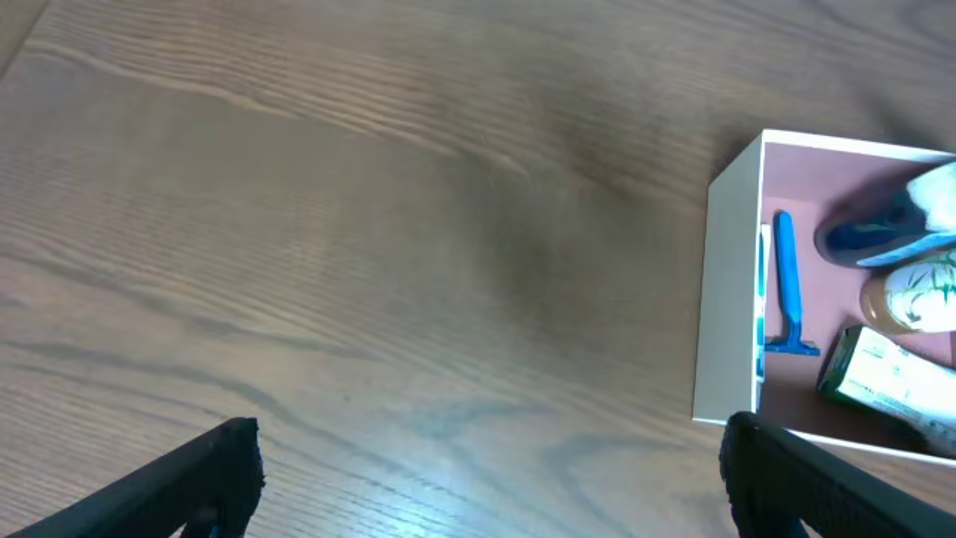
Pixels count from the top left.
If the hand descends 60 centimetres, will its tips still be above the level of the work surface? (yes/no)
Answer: No.
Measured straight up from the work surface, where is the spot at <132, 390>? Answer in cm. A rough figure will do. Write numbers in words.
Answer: Zero centimetres.
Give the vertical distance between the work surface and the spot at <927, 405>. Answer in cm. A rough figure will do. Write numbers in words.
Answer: Four centimetres.
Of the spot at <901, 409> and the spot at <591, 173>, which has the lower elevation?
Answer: The spot at <591, 173>.
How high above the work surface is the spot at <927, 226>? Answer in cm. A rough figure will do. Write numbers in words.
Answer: Ten centimetres.
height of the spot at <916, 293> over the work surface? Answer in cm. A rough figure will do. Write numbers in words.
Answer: Seven centimetres.
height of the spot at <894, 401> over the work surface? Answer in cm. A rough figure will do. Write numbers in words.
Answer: Four centimetres.
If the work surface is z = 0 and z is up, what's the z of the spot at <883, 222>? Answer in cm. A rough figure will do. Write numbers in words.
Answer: Seven centimetres.
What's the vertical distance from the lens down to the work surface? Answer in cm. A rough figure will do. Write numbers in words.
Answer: Thirty-eight centimetres.
